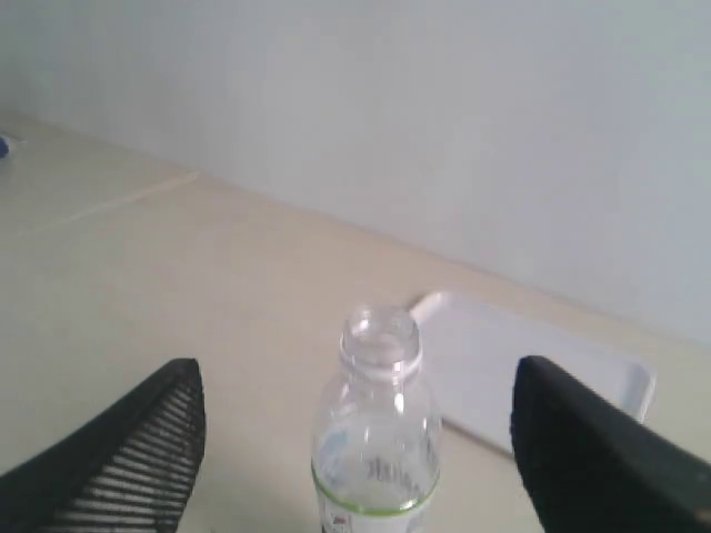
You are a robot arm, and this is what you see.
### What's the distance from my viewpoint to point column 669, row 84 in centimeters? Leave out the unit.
52.9

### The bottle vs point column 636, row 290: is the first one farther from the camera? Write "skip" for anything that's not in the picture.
No

